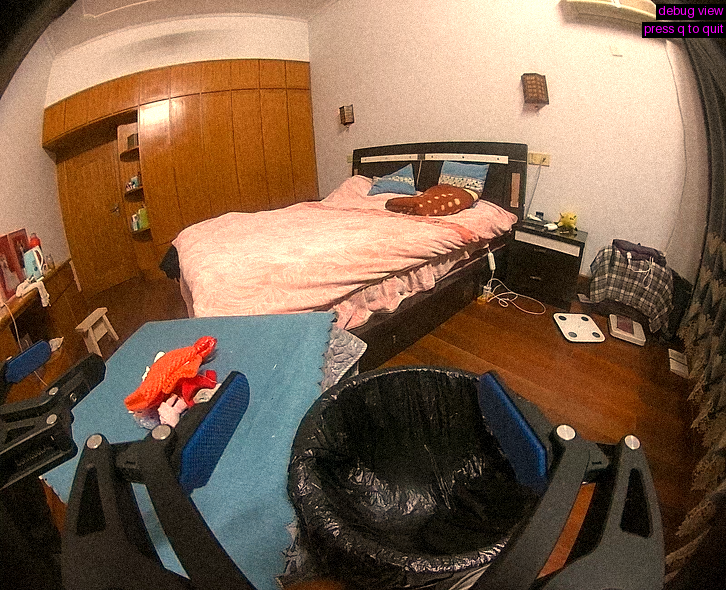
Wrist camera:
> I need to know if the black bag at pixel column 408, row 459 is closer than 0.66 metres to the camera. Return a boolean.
True
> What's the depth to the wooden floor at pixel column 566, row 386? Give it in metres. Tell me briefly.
Around 0.92 metres.
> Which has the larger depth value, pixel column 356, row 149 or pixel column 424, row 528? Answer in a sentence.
The farther one is pixel column 356, row 149.
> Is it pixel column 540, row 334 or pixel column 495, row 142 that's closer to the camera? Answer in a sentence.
Pixel column 540, row 334 sits closer.
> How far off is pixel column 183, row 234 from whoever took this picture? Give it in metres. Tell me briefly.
Close to 1.53 metres.
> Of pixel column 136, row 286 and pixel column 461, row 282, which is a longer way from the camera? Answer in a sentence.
Pixel column 136, row 286 is further.
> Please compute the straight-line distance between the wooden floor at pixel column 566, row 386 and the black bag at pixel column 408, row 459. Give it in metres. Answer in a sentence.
They're about 0.95 metres apart.
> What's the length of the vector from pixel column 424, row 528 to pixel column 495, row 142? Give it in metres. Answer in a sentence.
The distance is about 2.26 metres.
